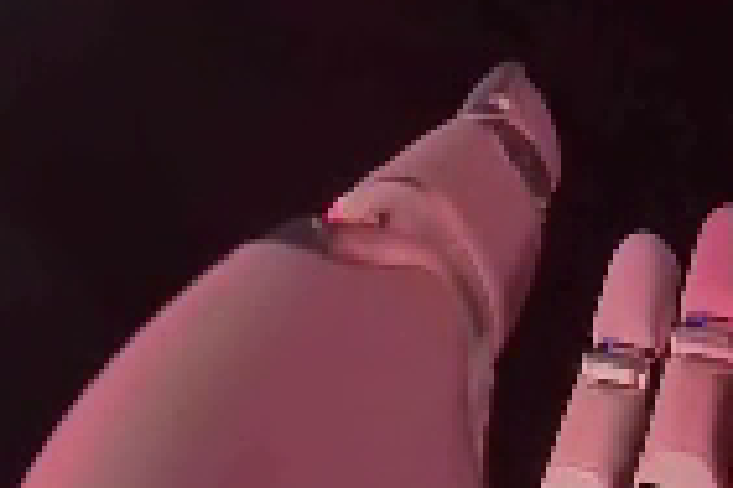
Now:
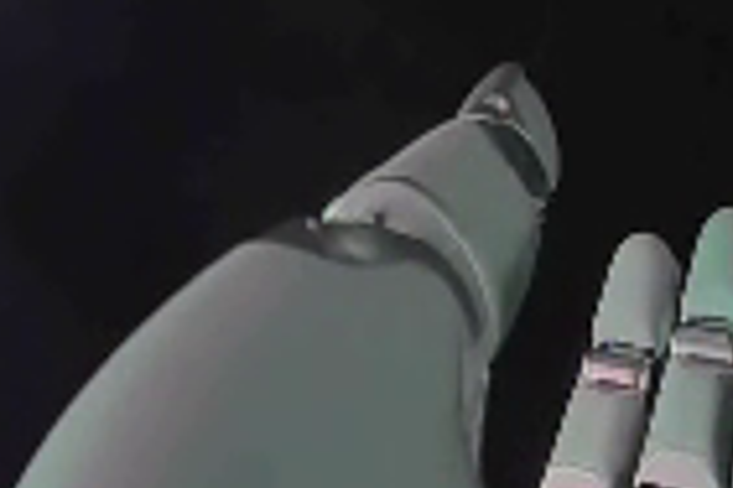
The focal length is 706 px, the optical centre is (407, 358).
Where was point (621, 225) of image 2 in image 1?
[620, 224]
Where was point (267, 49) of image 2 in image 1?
[277, 32]
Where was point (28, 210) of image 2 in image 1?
[36, 180]
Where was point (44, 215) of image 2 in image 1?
[52, 185]
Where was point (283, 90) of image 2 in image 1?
[292, 73]
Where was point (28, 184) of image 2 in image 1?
[37, 154]
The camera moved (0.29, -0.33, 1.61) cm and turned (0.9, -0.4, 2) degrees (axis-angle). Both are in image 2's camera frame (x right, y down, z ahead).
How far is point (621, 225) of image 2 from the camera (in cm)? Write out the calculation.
In image 1: (620, 224)
Lens distortion: too large to triangulate
Depth ≈ 56.7 cm
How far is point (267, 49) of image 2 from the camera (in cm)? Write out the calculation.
In image 1: (277, 32)
Lens distortion: too large to triangulate
Depth ≈ 71.9 cm
